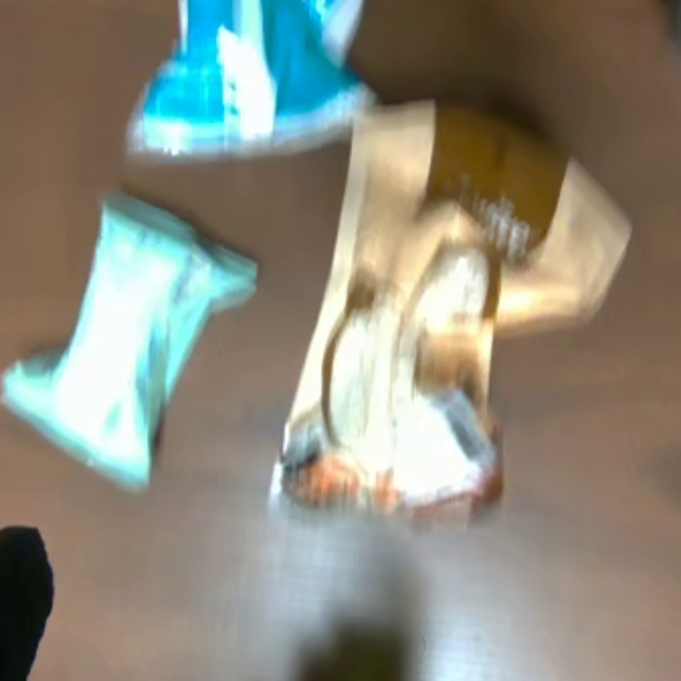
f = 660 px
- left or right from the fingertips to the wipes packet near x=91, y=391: left
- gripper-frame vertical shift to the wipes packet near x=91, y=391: 0.094 m down
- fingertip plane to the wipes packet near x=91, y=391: 0.204 m
